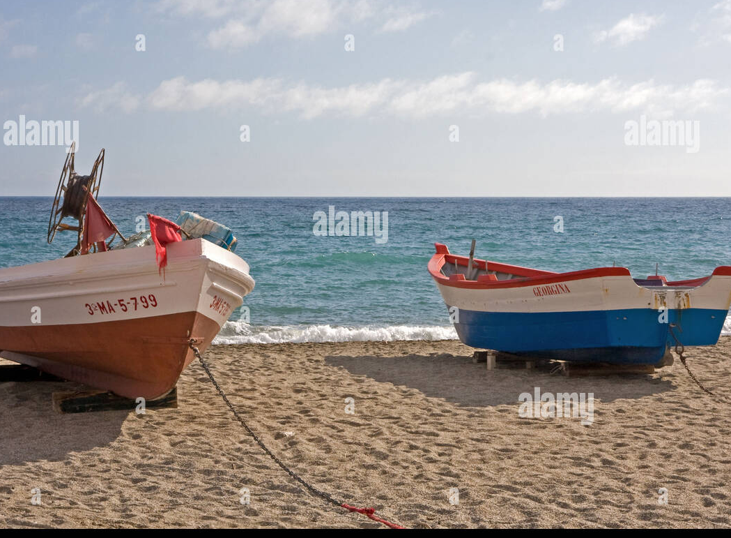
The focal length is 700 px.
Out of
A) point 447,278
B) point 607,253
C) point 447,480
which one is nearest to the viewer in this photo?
point 447,480

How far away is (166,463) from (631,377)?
6304 mm

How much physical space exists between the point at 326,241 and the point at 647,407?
2663cm

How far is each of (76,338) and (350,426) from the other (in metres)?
2.97

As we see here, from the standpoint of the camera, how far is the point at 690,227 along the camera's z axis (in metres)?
47.1

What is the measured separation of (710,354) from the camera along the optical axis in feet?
37.7

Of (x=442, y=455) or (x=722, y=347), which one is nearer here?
(x=442, y=455)

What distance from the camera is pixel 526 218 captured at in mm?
61722

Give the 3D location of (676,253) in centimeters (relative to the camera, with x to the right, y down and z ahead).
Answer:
(1414, -70, 3207)

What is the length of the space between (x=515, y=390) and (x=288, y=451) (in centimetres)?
355

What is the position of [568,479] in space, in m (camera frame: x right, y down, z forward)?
(1.59, 1.65, 5.56)

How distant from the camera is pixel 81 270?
6729mm

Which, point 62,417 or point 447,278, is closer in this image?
point 62,417

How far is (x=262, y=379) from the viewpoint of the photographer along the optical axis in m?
9.47

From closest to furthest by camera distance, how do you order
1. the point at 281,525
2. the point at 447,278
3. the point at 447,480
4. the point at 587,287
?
1. the point at 281,525
2. the point at 447,480
3. the point at 587,287
4. the point at 447,278

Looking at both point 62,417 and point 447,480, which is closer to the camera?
point 447,480

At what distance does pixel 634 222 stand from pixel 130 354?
52.1 m

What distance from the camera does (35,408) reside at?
7529 mm

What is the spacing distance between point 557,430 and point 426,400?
5.68 feet

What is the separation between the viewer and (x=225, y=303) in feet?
23.4

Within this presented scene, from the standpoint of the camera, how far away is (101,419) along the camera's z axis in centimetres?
717

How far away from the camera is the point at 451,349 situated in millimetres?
12074

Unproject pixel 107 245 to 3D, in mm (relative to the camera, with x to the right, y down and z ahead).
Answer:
(-2763, -254, 7435)
